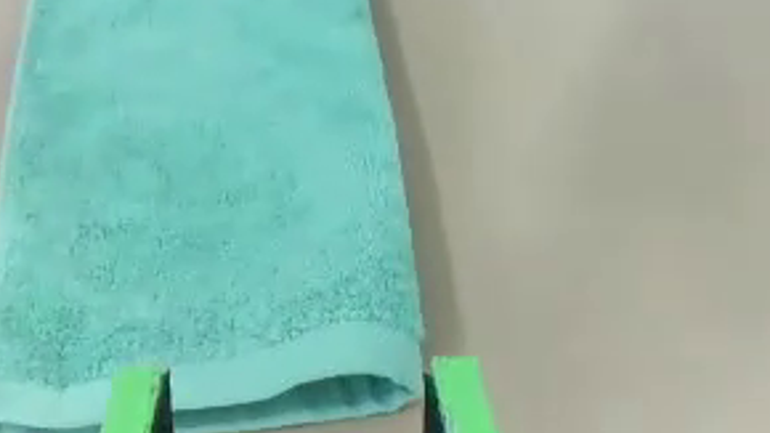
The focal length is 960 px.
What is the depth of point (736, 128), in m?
0.37
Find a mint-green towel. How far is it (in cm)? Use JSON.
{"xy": [200, 221], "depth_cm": 38.1}
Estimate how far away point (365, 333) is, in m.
0.33
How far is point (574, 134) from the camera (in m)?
0.38
